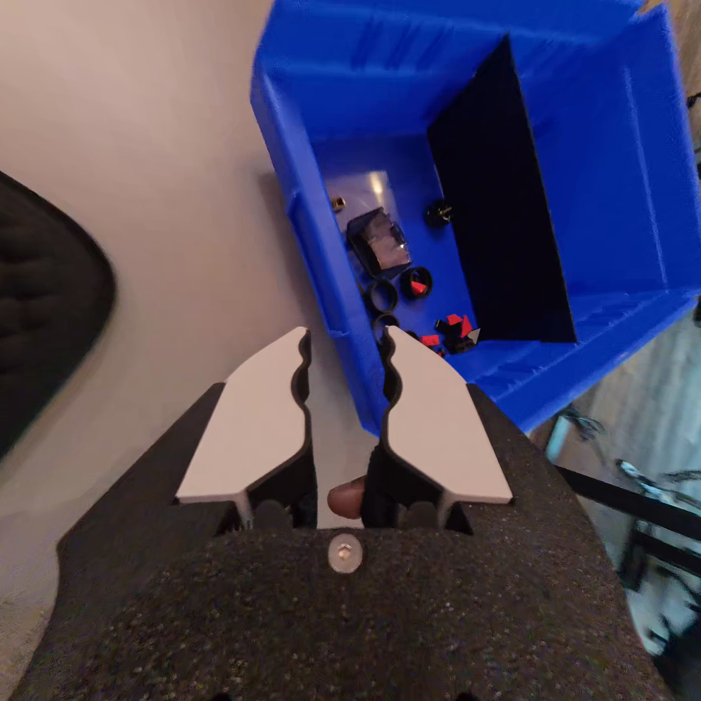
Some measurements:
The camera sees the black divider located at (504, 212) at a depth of 0.21 m.
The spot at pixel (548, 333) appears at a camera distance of 0.21 m.
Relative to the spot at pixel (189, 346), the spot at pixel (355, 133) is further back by 0.04 m.
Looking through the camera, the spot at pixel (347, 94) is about 0.17 m away.
